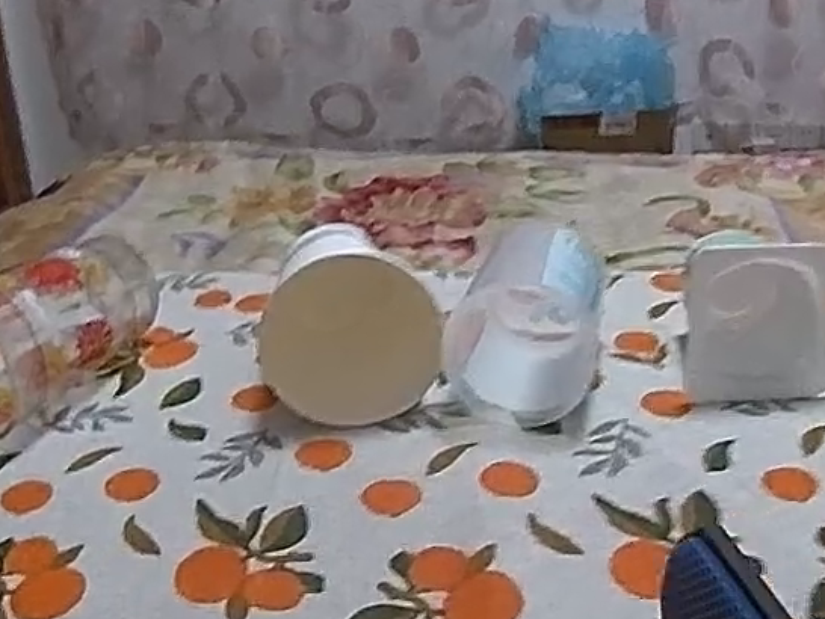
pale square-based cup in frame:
Y
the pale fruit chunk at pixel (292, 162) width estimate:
Pale fruit chunk not visible
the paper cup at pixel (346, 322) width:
73 mm
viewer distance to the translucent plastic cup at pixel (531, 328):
334 mm
